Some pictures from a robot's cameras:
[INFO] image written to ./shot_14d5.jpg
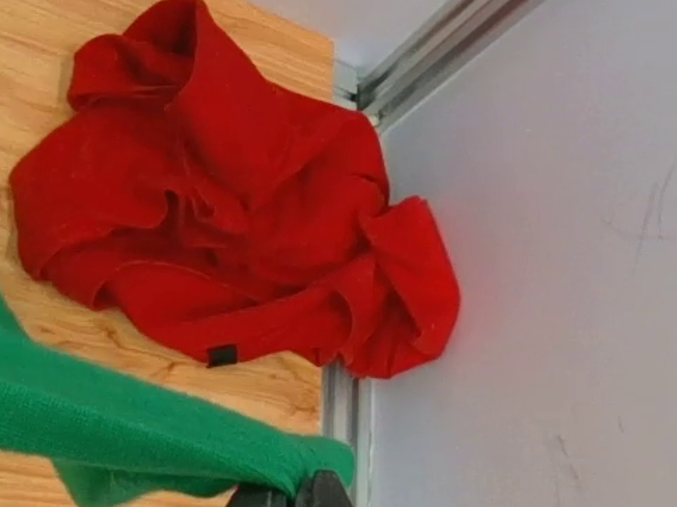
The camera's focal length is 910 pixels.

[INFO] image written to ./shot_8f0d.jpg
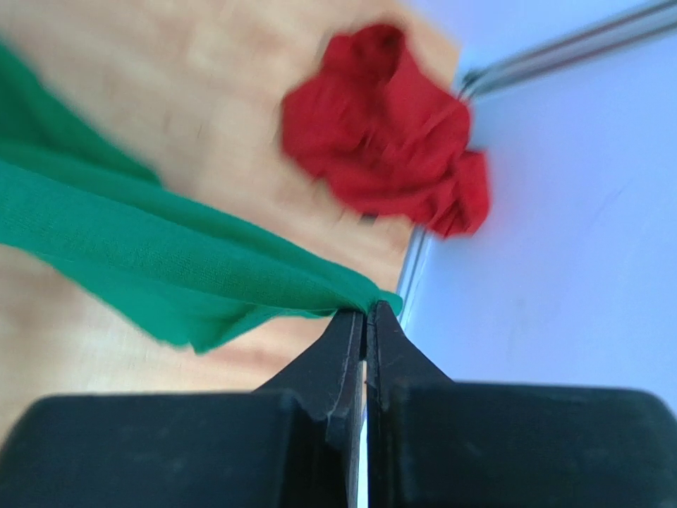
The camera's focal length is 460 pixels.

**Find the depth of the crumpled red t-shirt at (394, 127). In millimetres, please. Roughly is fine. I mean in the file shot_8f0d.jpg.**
469 mm.

